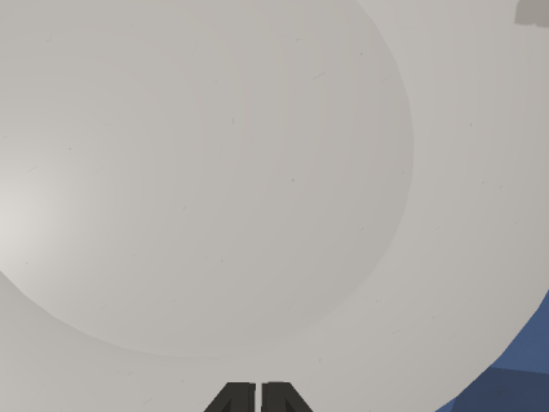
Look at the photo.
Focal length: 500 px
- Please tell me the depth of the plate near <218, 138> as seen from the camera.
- Approximately 159 mm
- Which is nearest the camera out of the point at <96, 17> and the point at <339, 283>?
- The point at <96, 17>
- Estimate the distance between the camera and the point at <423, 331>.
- Approximately 183 mm
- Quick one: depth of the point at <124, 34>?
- Approximately 145 mm
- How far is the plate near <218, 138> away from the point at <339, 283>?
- Approximately 68 mm
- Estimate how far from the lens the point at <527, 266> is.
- Approximately 170 mm
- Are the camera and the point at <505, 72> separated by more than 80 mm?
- Yes
